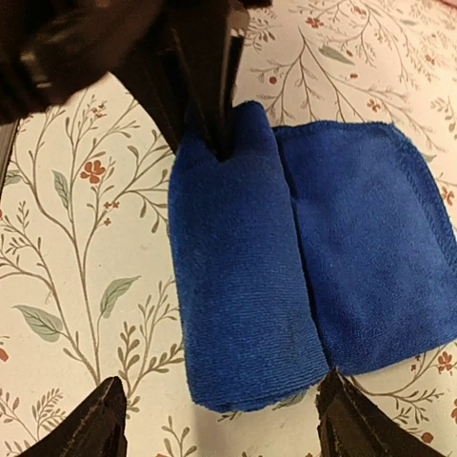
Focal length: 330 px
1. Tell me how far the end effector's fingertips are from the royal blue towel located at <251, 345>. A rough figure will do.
2 cm
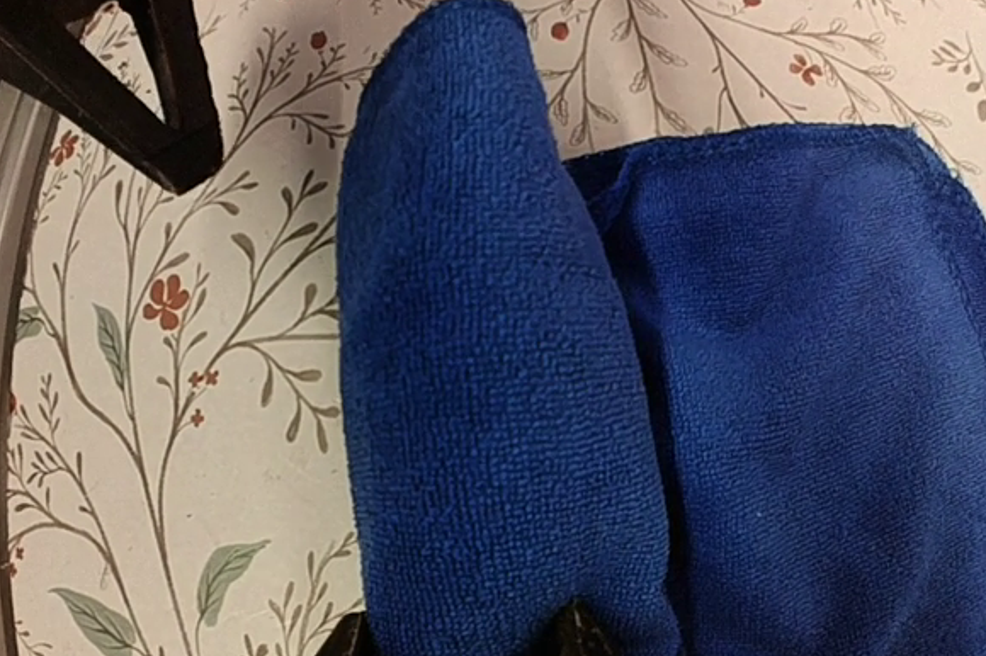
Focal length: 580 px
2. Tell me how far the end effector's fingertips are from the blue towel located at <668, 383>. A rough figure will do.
6 cm
